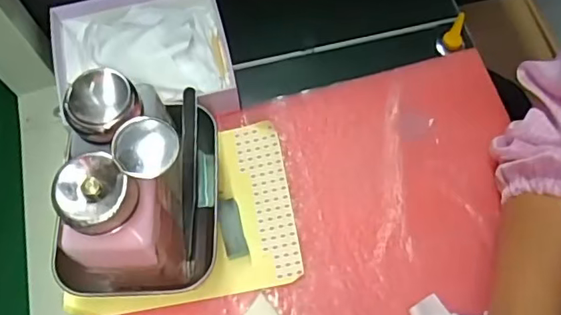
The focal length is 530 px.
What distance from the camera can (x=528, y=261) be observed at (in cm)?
32.5

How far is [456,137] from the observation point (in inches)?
16.45

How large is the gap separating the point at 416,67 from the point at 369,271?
0.577 ft

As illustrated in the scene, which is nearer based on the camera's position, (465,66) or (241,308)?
(241,308)

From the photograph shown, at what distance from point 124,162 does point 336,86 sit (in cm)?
21.8

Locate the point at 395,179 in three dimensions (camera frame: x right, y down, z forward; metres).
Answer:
(0.087, 0.016, 0.401)

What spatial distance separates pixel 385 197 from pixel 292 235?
0.247 feet

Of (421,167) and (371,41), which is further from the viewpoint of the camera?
(371,41)

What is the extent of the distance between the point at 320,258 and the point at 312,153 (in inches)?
3.25

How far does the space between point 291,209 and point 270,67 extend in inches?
5.45

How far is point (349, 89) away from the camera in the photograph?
43.5 cm

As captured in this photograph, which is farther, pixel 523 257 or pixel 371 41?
pixel 371 41

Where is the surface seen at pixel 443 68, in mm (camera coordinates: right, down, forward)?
(135, -74, 442)

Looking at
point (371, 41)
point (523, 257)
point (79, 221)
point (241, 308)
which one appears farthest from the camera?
point (371, 41)

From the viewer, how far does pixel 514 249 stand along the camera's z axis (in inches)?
13.20

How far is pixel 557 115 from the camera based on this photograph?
0.345 metres

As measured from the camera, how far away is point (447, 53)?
0.459m

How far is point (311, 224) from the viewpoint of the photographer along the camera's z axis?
390 millimetres

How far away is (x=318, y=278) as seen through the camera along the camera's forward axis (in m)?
0.373

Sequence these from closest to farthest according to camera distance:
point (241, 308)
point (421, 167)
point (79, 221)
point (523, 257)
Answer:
point (79, 221)
point (523, 257)
point (241, 308)
point (421, 167)

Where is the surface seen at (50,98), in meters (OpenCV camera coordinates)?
(-0.189, -0.049, 0.437)

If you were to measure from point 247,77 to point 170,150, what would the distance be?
20.5cm

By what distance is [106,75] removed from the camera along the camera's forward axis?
29.7cm
